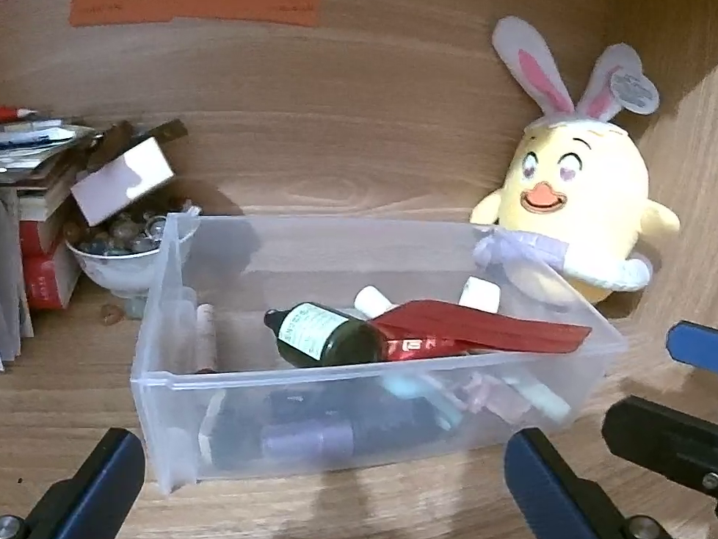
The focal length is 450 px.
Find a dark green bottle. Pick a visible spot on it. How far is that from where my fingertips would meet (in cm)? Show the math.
Where the fingertips would meet: at (323, 424), depth ≈ 13.1 cm
Dark green bottle: at (315, 333), depth ≈ 24.3 cm
Forward = object depth - fingertip depth = 24.3 - 13.1 = 11.2 cm
Right of the fingertips ≈ -0.5 cm
Down from the fingertips ≈ -2.0 cm
Total distance = sqrt(forward^2 + right^2 + down^2) = sqrt(11.2^2 + (-0.5)^2 + (-2.0)^2) = 11.4 cm
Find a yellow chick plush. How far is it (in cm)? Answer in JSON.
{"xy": [572, 204], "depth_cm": 32.5}
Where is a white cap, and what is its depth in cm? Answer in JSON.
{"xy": [368, 297], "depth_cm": 32.7}
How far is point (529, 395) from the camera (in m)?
0.223
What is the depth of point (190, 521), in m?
0.190
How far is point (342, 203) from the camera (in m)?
0.423
